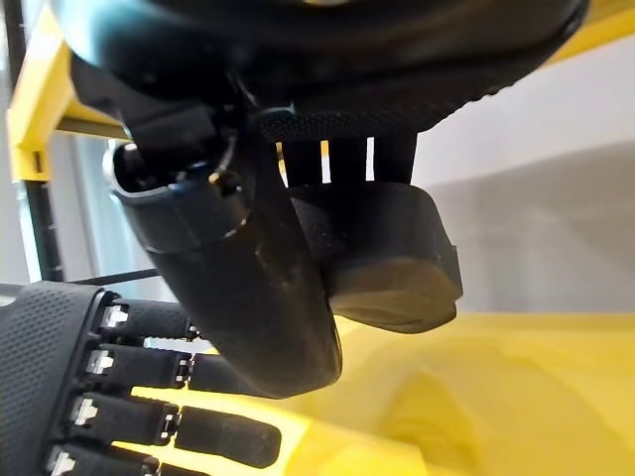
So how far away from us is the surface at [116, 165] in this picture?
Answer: 6.2 cm
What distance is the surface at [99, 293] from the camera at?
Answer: 14.2 cm
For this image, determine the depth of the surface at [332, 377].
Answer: 10.9 cm
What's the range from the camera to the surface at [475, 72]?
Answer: 5.0 cm
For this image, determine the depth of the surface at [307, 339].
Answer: 9.0 cm
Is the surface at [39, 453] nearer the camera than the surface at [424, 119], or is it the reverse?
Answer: The surface at [424, 119]
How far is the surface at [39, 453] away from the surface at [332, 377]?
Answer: 11.9 cm
